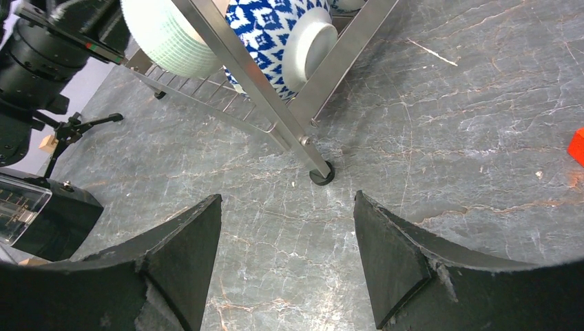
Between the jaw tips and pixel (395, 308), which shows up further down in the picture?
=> pixel (395, 308)
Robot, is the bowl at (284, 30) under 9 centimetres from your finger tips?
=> no
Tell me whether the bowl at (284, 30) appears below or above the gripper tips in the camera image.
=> above
